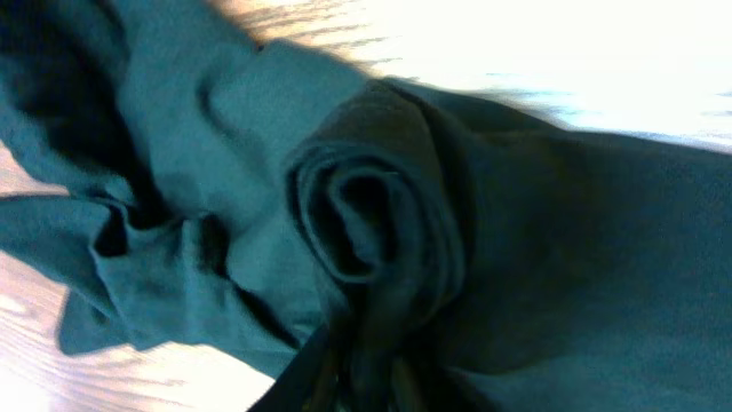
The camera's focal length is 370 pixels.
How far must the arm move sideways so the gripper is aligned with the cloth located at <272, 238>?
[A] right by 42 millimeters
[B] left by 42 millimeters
B
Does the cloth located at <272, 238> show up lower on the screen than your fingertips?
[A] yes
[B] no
B
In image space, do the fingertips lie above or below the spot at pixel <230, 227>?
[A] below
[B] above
A
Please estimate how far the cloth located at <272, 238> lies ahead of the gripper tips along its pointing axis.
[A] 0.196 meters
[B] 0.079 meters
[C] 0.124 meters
B
